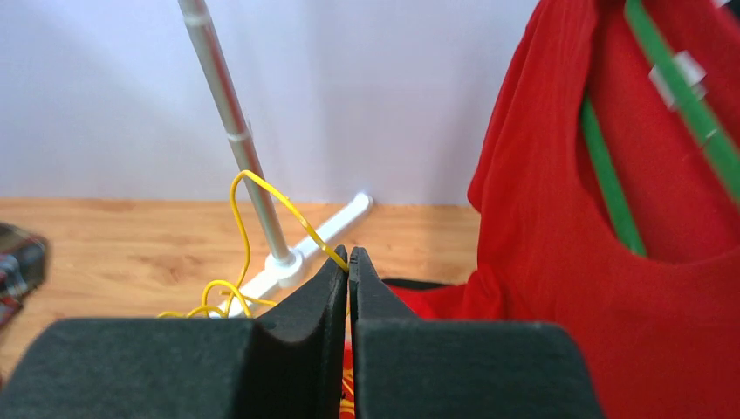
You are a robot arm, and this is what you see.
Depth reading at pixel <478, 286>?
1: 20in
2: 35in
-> 1
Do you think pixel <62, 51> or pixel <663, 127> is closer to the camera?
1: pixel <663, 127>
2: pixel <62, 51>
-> 1
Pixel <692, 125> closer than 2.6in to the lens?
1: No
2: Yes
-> 1
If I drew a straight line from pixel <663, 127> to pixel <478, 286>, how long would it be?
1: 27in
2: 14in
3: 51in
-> 2
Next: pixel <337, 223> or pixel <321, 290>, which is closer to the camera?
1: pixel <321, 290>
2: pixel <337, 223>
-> 1
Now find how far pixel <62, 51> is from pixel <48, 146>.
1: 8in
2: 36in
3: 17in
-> 1
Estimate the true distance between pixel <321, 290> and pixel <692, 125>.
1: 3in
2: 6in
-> 2
